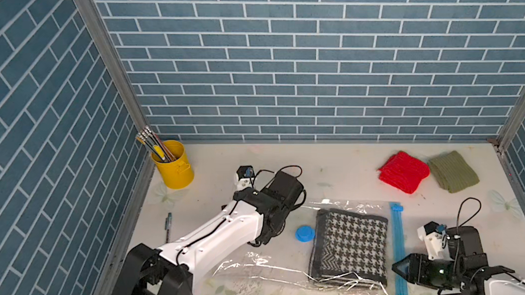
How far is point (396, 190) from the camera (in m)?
1.112
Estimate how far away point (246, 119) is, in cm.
119.8
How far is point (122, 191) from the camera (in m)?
1.096
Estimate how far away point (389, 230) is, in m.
1.008
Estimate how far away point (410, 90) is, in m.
1.113
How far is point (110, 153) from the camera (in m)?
1.028
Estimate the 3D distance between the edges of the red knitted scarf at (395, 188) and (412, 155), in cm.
12.3
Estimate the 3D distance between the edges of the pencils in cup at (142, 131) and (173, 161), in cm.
11.6
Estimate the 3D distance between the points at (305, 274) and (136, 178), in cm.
66.7
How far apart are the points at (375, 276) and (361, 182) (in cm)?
32.9
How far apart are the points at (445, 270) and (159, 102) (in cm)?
93.9
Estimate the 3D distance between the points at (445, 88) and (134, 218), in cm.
99.4
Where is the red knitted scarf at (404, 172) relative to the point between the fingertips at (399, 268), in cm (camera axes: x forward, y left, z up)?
19.4, -6.1, 23.9
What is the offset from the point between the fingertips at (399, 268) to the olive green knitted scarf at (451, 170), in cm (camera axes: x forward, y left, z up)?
19.4, -20.0, 24.5
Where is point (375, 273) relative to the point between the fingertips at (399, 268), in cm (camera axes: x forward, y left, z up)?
-1.4, 5.9, -0.7
